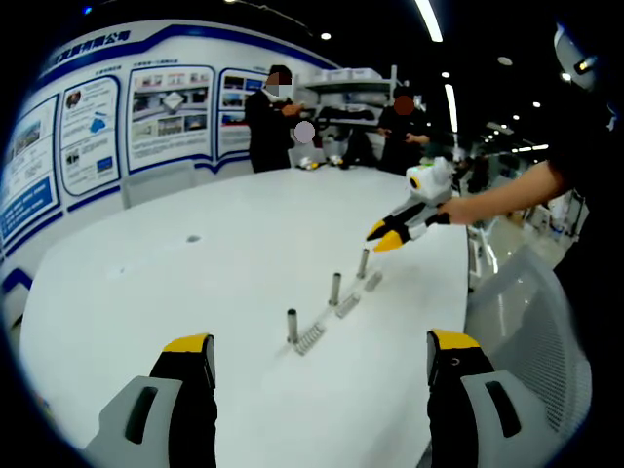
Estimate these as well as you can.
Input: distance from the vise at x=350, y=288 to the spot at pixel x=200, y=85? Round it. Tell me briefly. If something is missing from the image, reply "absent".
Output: absent
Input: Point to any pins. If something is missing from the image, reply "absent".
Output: x=334, y=289
